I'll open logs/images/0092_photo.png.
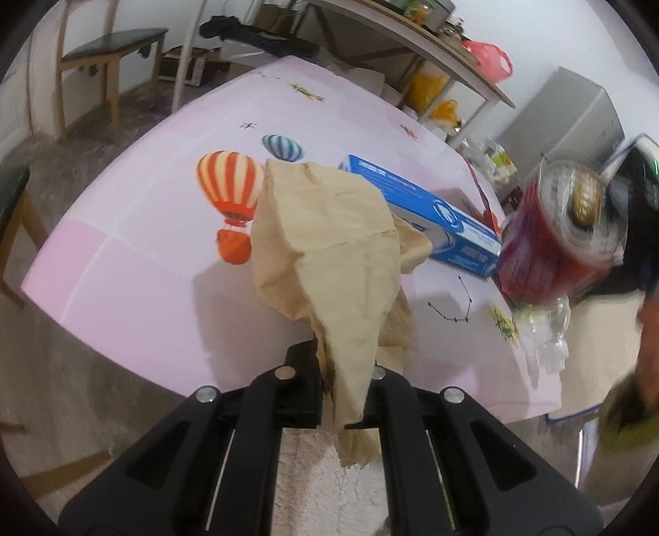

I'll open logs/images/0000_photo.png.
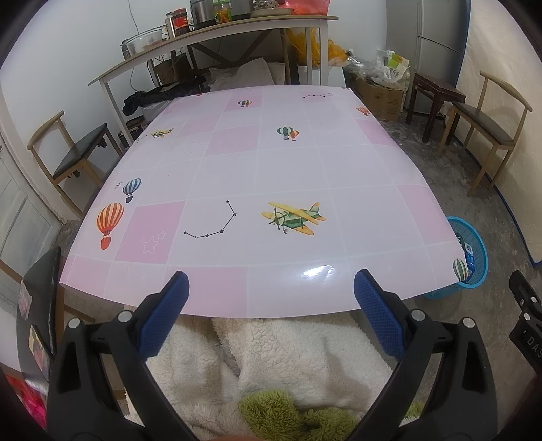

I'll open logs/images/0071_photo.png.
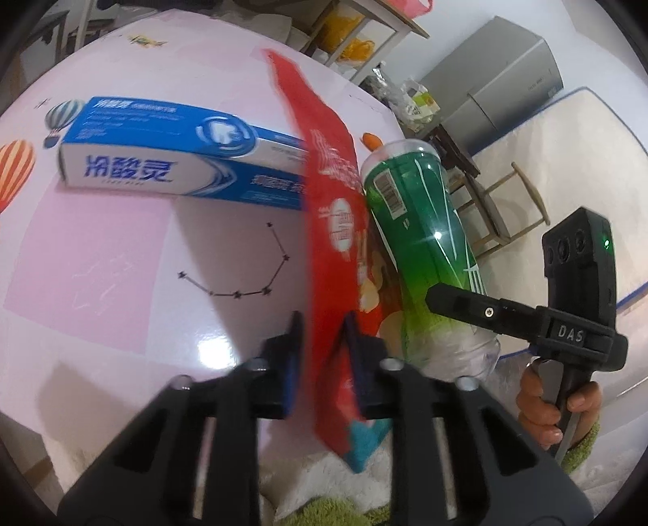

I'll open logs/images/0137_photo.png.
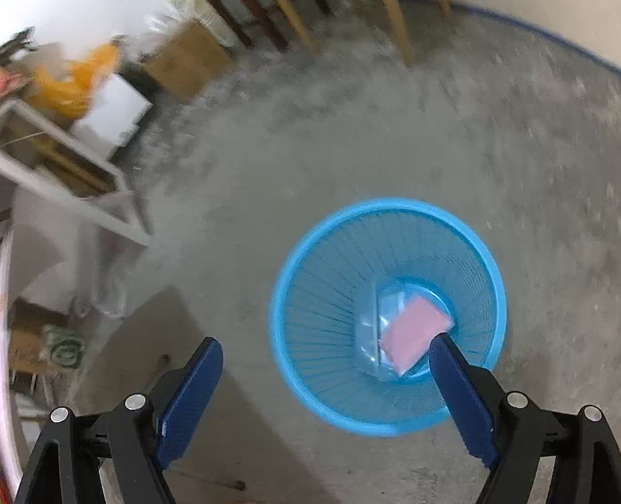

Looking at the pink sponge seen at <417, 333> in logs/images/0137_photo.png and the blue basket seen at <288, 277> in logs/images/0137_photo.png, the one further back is the pink sponge.
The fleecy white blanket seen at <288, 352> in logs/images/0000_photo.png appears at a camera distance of 0.154 m.
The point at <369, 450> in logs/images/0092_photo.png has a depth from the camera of 0.084 m.
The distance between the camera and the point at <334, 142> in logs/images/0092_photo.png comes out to 0.256 m.
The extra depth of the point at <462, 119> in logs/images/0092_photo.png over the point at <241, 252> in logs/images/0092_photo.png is 1.524 m.
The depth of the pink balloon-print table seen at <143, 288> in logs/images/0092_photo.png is 0.095 m.
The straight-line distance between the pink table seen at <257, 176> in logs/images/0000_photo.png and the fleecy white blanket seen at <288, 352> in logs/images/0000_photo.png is 0.218 m.
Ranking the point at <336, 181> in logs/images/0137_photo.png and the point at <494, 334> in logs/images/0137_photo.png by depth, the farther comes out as the point at <336, 181> in logs/images/0137_photo.png.
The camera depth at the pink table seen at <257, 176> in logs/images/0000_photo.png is 0.281 m.
